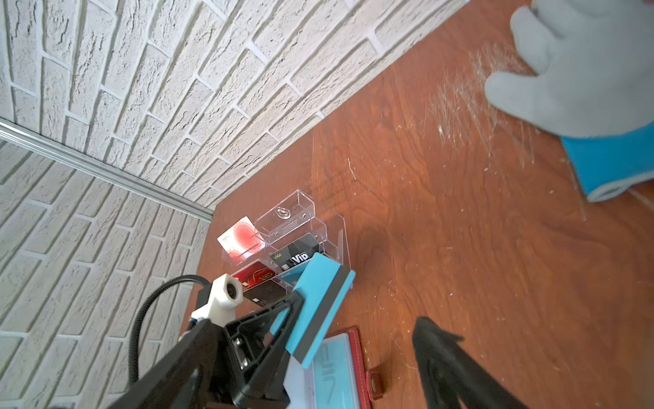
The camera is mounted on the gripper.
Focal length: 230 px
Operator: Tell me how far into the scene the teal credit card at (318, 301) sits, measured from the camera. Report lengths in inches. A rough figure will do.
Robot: 8 in
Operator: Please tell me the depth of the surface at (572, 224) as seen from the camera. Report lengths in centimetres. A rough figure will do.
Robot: 18 cm
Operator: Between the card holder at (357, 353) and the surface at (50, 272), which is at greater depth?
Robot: The surface at (50, 272)
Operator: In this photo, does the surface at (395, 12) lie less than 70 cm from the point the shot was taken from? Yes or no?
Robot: Yes
